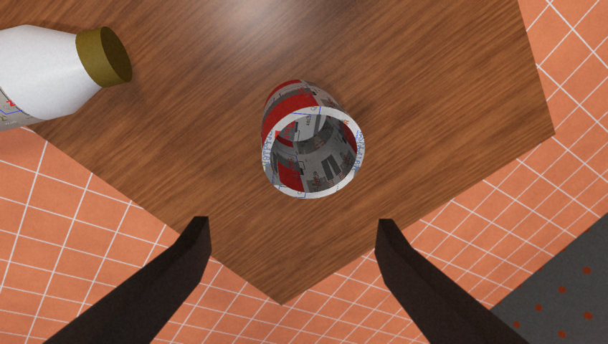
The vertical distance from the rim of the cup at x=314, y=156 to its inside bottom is 2.5 inches.
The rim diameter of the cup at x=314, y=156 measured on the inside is 2.0 inches.
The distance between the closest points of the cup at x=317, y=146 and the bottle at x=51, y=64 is 3.1 inches.
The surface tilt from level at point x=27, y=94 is 10°.
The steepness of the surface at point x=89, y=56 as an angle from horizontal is 17°.
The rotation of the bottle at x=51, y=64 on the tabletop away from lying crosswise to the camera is 12°.
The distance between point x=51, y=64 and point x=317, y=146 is 6.3 inches.
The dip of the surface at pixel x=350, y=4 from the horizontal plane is 0°.
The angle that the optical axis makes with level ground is 57°.
